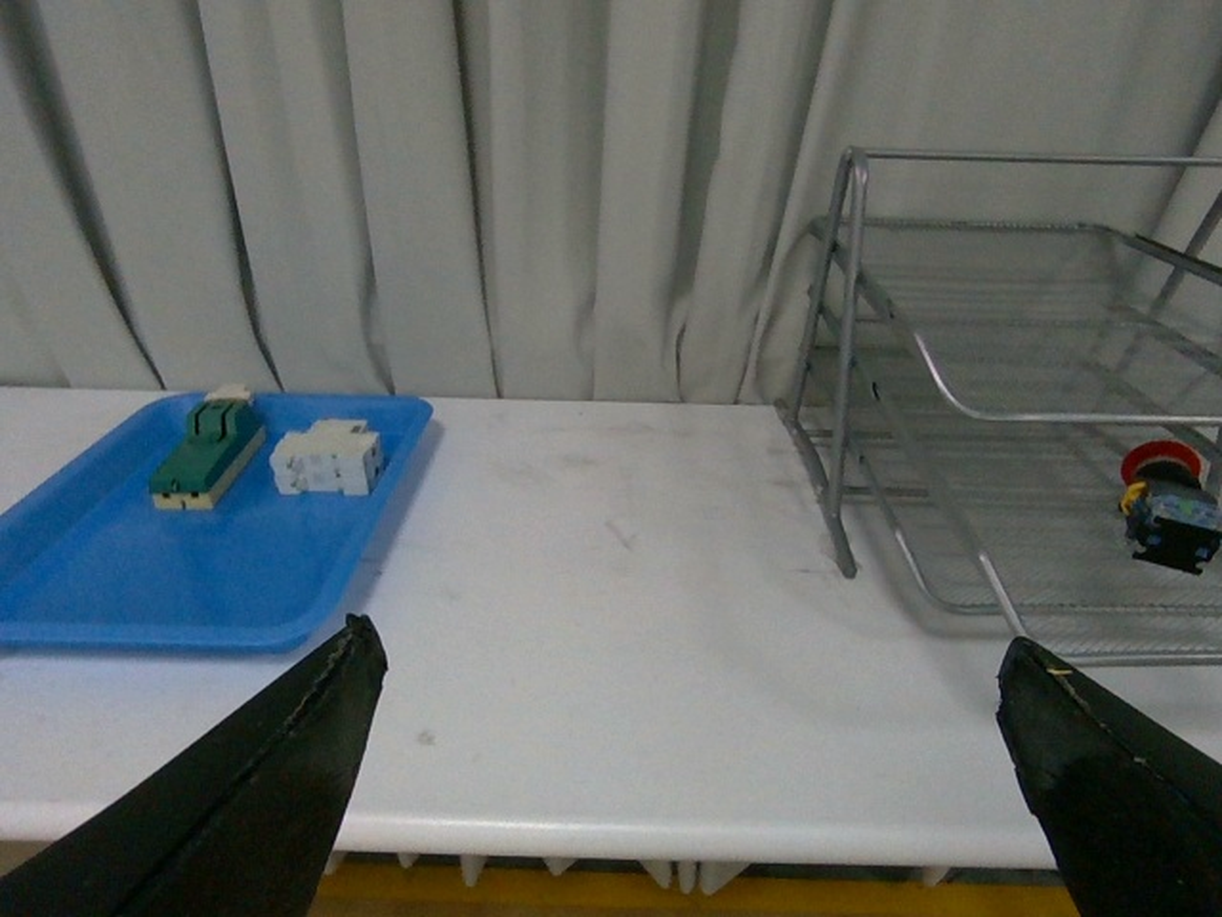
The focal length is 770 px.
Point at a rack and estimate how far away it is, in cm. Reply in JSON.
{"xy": [844, 362], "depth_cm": 53.8}
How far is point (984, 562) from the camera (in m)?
0.388
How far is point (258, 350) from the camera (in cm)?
72.5
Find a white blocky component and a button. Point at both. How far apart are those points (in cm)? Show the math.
White blocky component: at (327, 459), depth ≈ 58.5 cm
Button: at (1165, 509), depth ≈ 39.0 cm
Gap across the image ≈ 50.5 cm
Depth gap = 58.5 − 39.0 = 19.5 cm
Total distance = √(gap across the image² + depth gap²) = √(50.5² + 19.5²) = 54.1 cm
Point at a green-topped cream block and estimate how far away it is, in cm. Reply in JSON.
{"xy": [209, 453], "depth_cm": 59.8}
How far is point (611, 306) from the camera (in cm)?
69.3
